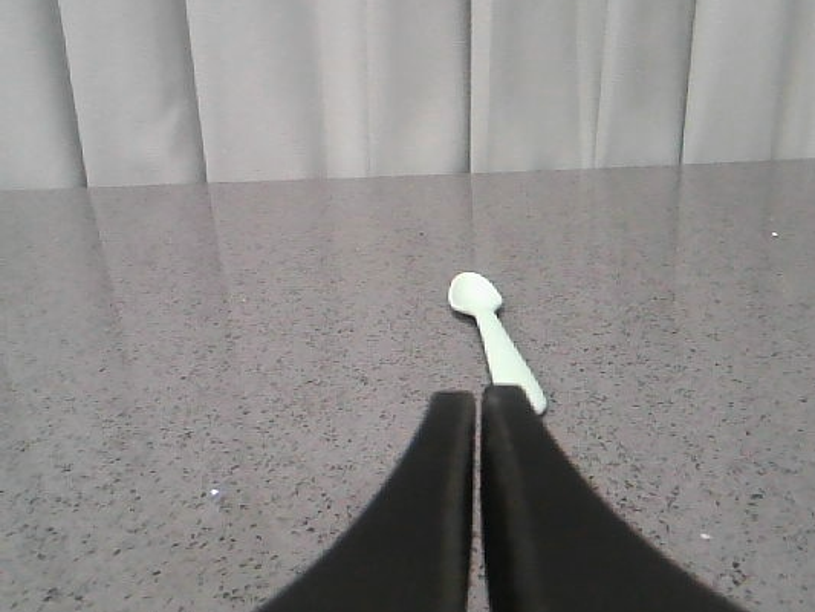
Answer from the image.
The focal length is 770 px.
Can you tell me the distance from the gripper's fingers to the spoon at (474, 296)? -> 352 mm.
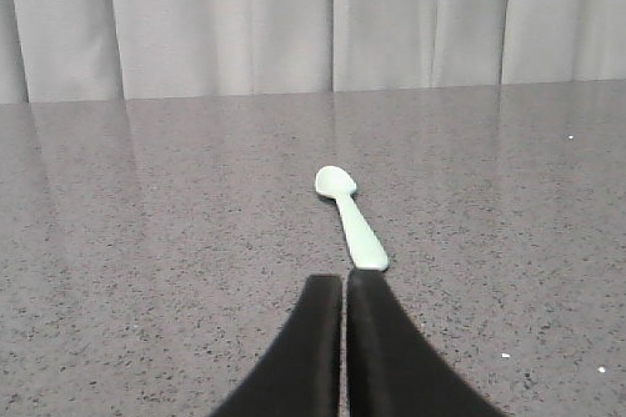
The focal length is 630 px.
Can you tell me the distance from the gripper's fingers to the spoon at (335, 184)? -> 373 mm.
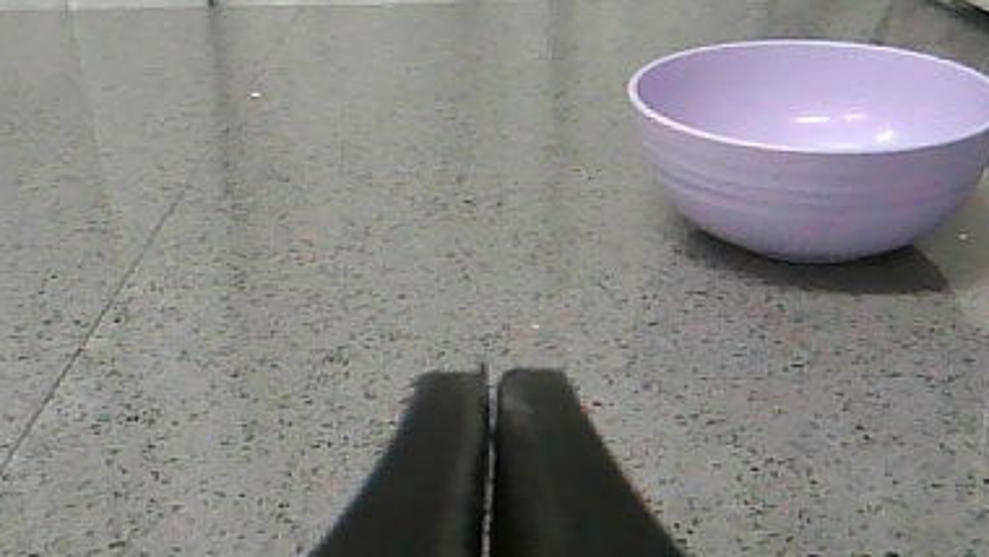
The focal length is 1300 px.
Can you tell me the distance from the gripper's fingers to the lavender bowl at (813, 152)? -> 316 mm.
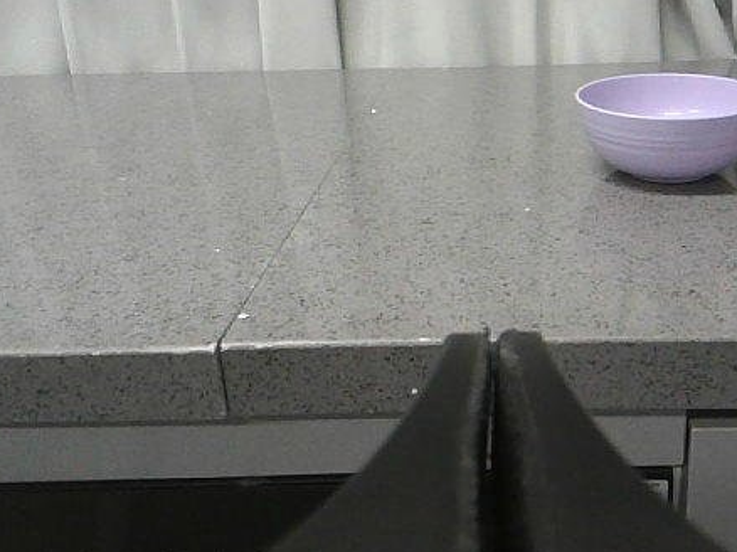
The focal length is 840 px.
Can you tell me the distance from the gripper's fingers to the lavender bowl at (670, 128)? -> 440 mm.
